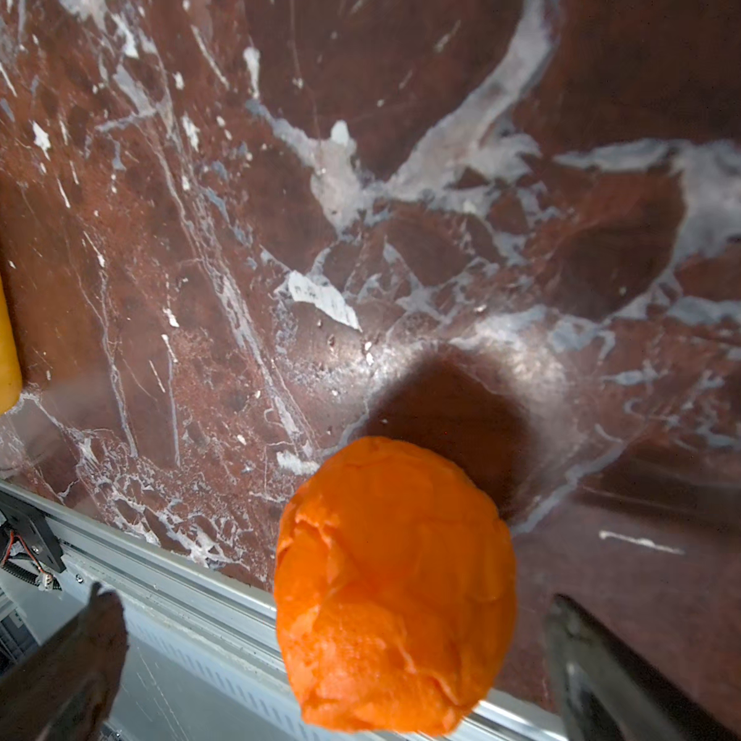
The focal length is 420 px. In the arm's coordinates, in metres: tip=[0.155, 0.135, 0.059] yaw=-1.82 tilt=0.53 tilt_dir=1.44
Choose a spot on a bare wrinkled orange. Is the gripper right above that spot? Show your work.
Bare wrinkled orange: pixel (394, 577)
Going straight down, the gripper lands at: (332, 610)
Error right in the image ~ 0.011 m
Error up in the image ~ 0.013 m
Image right, in the arm's axes = (cos(yaw), sin(yaw)) = (cos(-1.82), sin(-1.82)) = (-0.247, -0.969)
Image up, in the arm's axes = (-sin(yaw), cos(yaw)) = (0.969, -0.247)
Move = error right * image right + error up * image up = 0.011 * (-0.247, -0.969) + 0.013 * (0.969, -0.247) = (0.010, -0.014) m
Goal = tip + move = (0.155, 0.135) + (0.010, -0.014) = (0.165, 0.121) m
Length of the move = sqrt(0.010**2 + (-0.014)**2) = 0.017 m
Lined up (within 0.02 m)? 0.017 < 0.02, so yes
